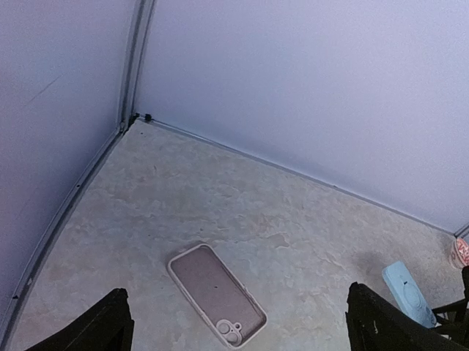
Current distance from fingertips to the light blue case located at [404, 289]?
about 408 millimeters
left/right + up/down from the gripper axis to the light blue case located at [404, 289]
right: 288 millimeters, then down: 238 millimeters
